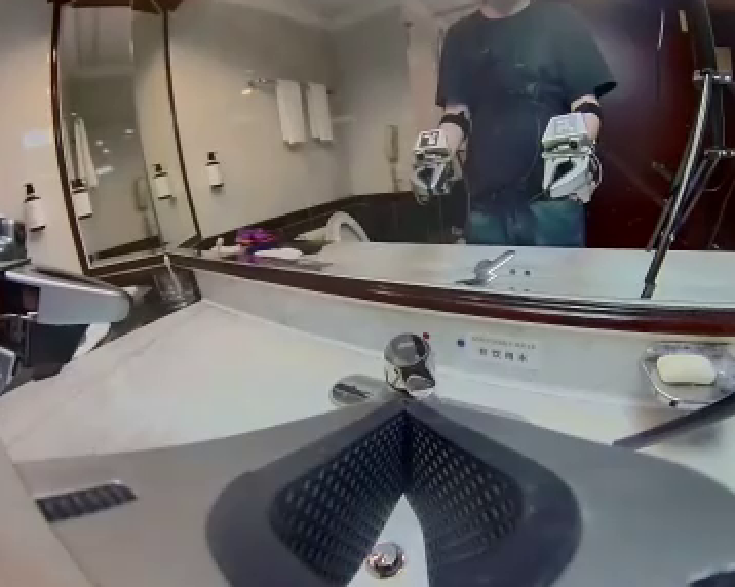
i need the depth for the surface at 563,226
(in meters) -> 0.745 m
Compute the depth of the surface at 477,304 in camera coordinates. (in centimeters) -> 36.8 cm
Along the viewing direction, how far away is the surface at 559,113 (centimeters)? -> 62.9 cm
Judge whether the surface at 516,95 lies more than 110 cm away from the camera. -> Nope
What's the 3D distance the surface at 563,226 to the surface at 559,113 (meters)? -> 0.314 m
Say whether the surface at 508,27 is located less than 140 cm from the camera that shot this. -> Yep
